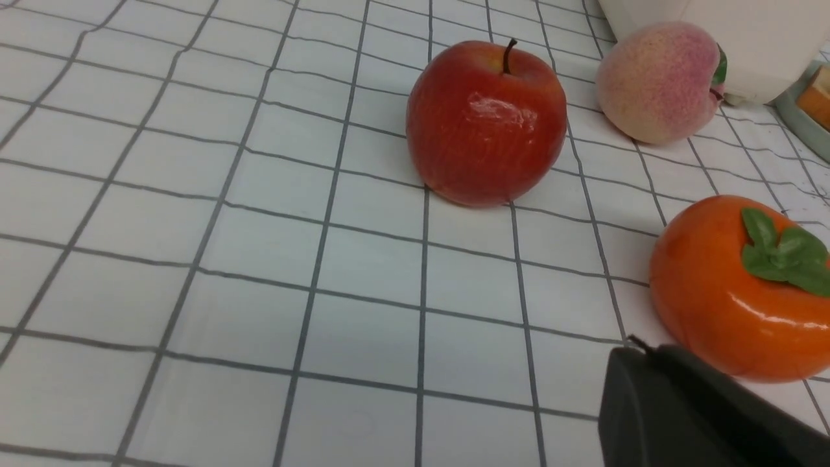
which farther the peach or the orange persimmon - the peach
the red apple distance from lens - 25.3 cm
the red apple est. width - 7.4 cm
